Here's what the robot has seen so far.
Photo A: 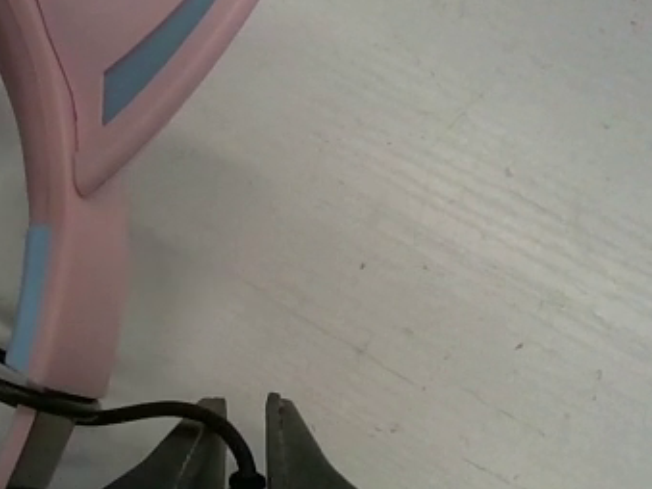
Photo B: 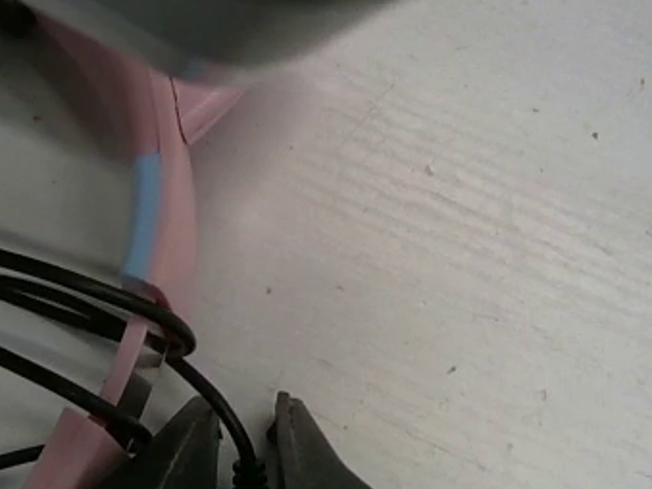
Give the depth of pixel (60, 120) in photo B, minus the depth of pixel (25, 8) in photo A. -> 41mm
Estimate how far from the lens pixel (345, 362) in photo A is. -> 173mm
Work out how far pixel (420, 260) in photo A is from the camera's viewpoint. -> 183mm
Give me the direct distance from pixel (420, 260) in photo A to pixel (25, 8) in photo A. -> 101mm
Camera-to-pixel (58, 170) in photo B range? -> 163mm
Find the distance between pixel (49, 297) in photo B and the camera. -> 153mm
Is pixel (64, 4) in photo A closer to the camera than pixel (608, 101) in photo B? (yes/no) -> yes
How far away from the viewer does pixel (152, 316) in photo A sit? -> 174mm
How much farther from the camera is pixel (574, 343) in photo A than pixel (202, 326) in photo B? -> 24mm
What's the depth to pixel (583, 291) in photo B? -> 161mm
